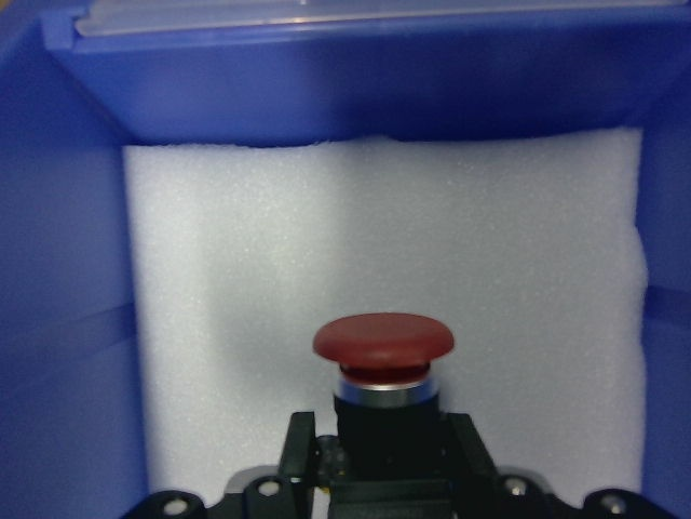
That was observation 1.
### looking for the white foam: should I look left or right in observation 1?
Right.

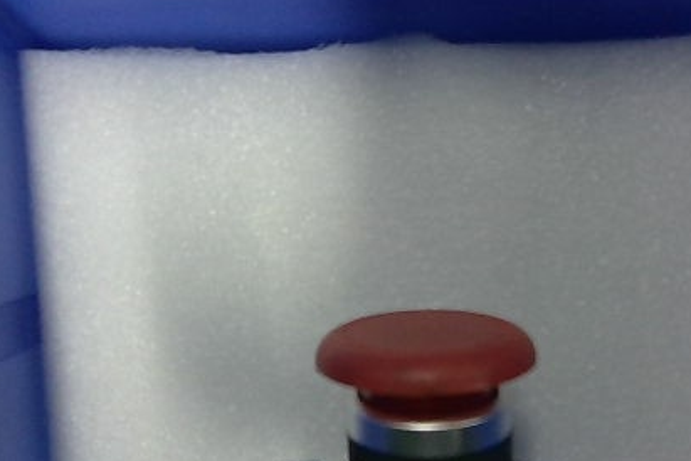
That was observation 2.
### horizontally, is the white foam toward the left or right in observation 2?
Right.

